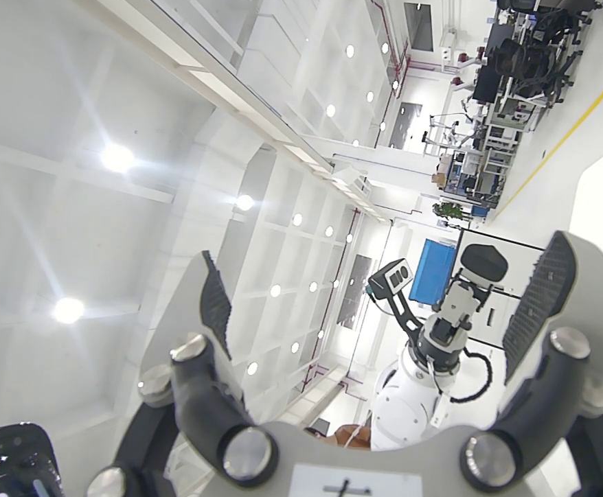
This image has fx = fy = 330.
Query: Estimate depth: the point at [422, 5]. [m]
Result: 5.906
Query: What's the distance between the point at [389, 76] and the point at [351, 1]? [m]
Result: 1.777
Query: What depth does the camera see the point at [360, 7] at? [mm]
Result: 5194
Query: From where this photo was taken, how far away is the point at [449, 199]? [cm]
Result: 570.4
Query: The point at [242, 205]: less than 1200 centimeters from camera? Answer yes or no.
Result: Yes.
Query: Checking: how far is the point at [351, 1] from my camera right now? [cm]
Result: 515.1
